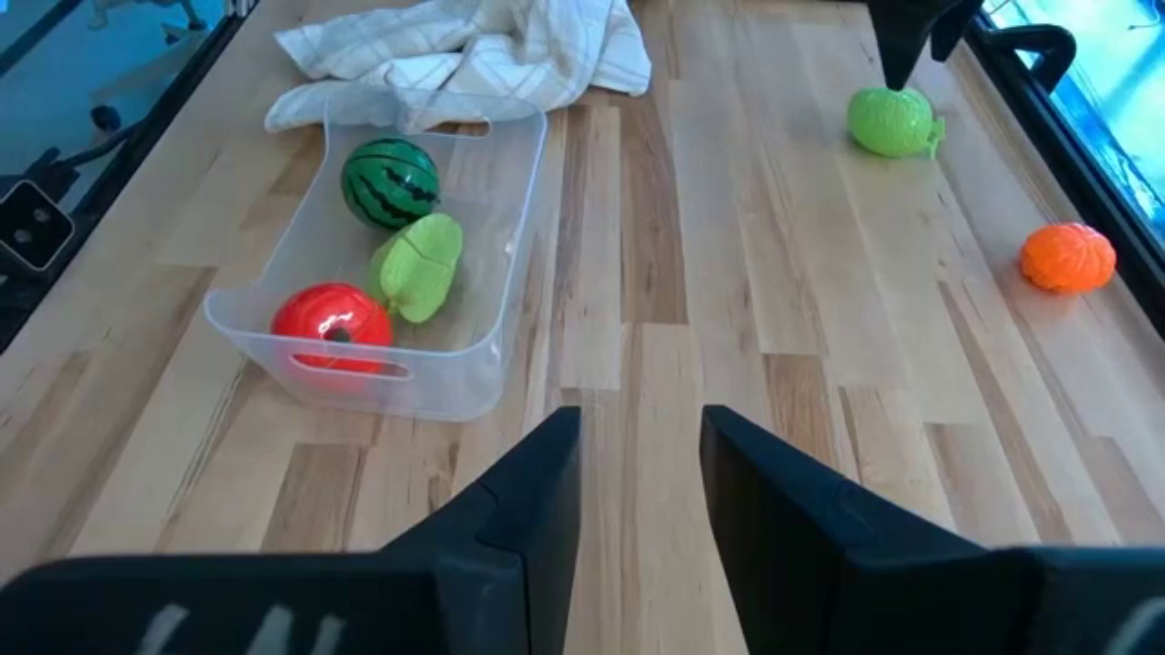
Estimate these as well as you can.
If the red fruit at (x=330, y=312) slid steadily rightward across the picture while the striped round green fruit at (x=896, y=128) stayed put, would their side-to-side gap shrink at first?
Options: no | yes
yes
If the robot shifts sideways to the camera's left, does it go away from or toward the dark-green striped ball?
Options: away from | toward
toward
Under the convention that brightness falls off with distance from the lens in a depth image, which object shows up more brightly, the red fruit at (x=330, y=312) or the striped round green fruit at (x=896, y=128)?
Options: the red fruit | the striped round green fruit
the red fruit
Camera's view: is rightward or leftward the way to push the striped round green fruit at (x=896, y=128) so it ends up touching the red fruit at (x=330, y=312)?
Options: leftward | rightward
leftward
